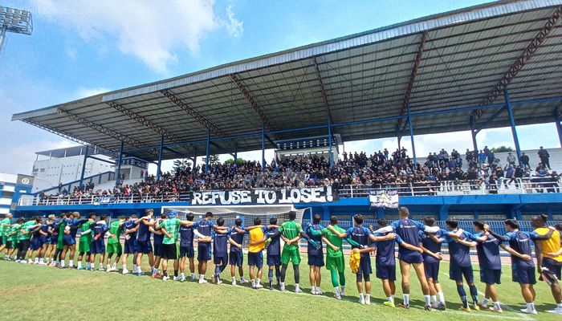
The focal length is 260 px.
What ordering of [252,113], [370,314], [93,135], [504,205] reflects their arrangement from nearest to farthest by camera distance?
[370,314], [504,205], [252,113], [93,135]

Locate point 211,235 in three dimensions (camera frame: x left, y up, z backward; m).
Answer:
(1.96, -2.12, -7.46)

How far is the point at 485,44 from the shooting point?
17.3m

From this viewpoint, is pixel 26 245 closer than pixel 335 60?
Yes

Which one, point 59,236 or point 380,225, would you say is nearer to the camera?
point 380,225

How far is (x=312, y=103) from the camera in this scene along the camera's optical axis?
2500 centimetres

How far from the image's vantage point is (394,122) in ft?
94.9

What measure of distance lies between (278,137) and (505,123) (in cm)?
2445

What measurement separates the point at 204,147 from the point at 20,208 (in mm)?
22415

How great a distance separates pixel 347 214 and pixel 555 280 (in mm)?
14192

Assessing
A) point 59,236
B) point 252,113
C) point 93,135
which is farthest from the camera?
point 93,135

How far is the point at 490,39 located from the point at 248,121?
20997 millimetres

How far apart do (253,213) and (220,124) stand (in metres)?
15.9

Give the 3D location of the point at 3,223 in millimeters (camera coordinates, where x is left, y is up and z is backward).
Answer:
(11486, -2610, -10945)

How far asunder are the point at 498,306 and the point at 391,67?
17.8 metres

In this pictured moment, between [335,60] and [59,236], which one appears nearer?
[59,236]

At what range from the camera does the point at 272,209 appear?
16219 mm

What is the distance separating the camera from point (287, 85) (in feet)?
72.3

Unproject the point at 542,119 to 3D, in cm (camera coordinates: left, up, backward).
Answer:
(-2688, 425, -2719)

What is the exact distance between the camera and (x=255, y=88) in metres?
22.5

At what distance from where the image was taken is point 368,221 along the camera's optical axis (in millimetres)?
16141

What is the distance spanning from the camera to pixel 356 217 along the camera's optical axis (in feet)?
19.7

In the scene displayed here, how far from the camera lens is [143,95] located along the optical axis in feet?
77.9
